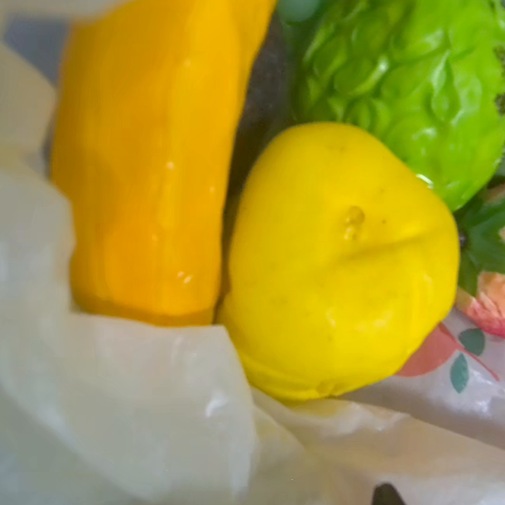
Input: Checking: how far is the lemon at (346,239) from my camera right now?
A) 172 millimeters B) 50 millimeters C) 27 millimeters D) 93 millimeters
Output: D
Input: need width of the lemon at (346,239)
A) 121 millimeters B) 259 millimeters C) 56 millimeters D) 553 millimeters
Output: C
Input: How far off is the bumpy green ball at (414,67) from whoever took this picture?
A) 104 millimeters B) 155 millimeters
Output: A
